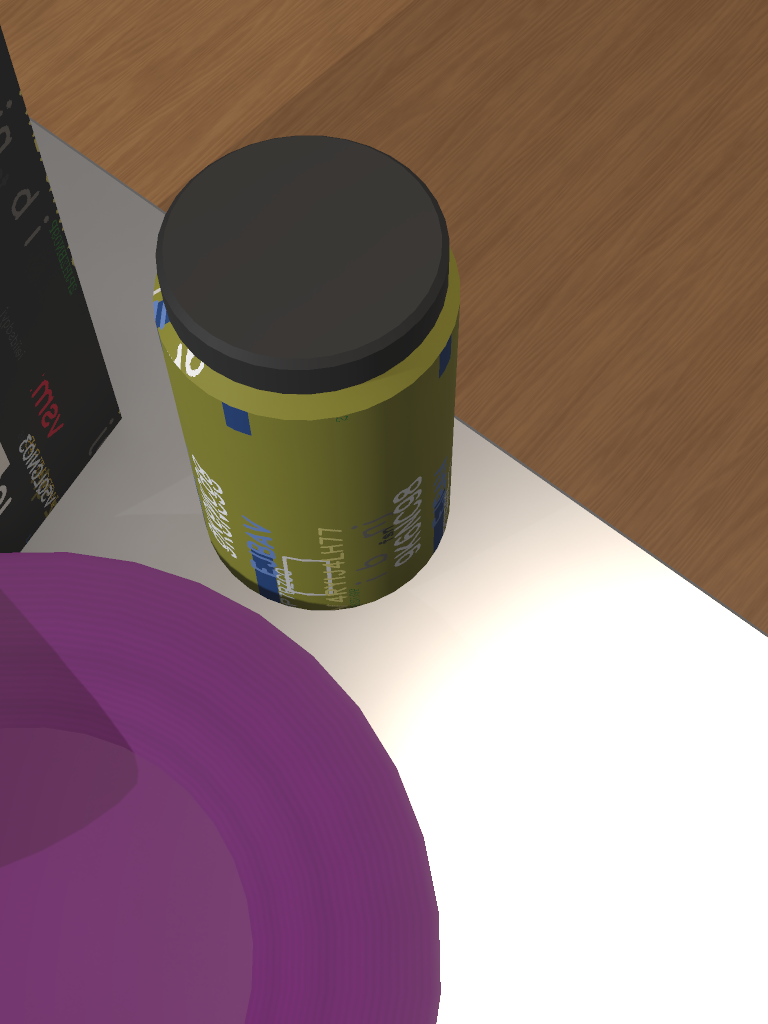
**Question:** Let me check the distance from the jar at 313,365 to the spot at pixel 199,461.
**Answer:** Close to 79 mm.

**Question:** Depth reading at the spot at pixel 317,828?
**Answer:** The spot at pixel 317,828 sits about 451 mm away.

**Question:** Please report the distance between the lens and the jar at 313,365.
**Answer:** The depth is 375 mm.

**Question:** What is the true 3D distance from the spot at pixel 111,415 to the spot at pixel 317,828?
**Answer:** Straight line: 164 mm.

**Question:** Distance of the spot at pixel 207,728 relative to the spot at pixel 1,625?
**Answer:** It comes to 74 mm.

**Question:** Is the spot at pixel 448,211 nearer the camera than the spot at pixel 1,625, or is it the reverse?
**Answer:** the spot at pixel 1,625

